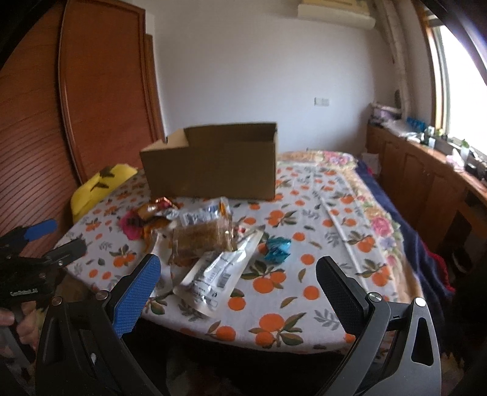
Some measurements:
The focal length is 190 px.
Input: What depth does the camera see the wooden wardrobe at?
Output: ~76.0 cm.
Input: I want to know how far the small blue wrapper seen at 278,246 is from the camera.
Output: ~24.8 cm.
Input: Can you see whether the cardboard box seen at 230,160 or the yellow plush toy is farther from the camera?
Output: The yellow plush toy.
